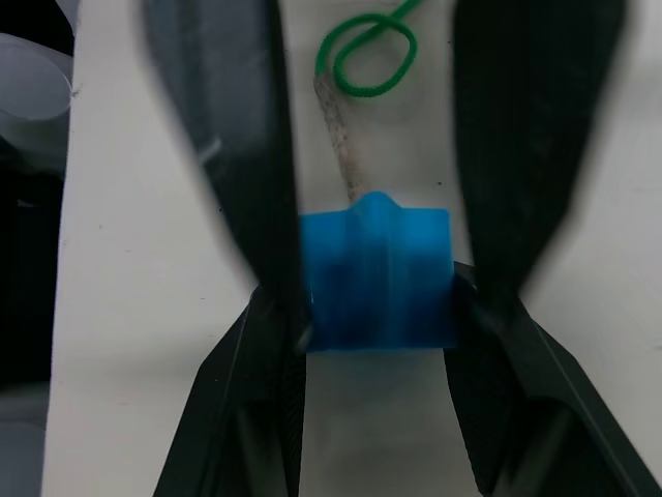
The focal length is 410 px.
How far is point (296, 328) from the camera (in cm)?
7.1
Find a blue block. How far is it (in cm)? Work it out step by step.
Pixel: (380, 278)
Edges: (374, 192), (382, 350)
Size in pixels = sqrt((382 - 374)**2 + (350 - 192)**2) = 158 px
True size ~ 3.0 cm
Depth = focal length * true size / size in pixels = 410 * 3.0 / 158 = 7.8 cm
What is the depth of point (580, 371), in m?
0.062
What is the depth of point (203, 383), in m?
0.063
